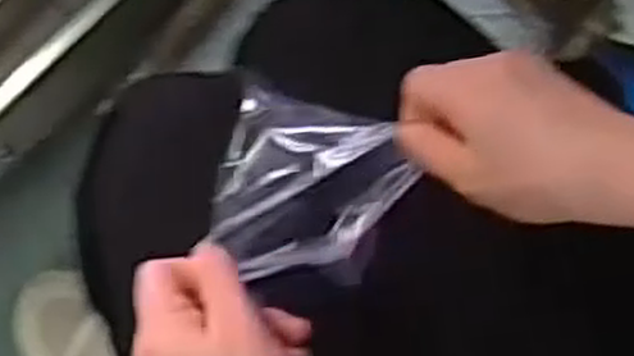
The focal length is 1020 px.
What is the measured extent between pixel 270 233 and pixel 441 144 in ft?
0.322

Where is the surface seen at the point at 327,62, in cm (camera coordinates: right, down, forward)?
(0.8, -9.0, 79.0)

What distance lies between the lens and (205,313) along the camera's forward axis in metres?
0.461

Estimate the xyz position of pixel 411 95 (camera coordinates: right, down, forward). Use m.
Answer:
(0.044, -0.039, 0.480)

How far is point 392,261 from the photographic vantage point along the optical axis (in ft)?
1.903

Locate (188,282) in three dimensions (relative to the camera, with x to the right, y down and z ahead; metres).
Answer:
(-0.060, 0.049, 0.477)

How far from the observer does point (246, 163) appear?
0.520 m

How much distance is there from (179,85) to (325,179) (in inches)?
7.81

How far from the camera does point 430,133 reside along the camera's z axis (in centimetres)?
47.1

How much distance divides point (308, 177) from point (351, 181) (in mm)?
21

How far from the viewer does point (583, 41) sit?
768mm

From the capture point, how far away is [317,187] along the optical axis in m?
0.501

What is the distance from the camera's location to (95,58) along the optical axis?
760 millimetres

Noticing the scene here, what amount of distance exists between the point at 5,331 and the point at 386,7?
0.458 m

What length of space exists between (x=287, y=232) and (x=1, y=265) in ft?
1.596

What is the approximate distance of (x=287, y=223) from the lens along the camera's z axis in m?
0.506

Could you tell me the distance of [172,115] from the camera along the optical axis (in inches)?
26.18
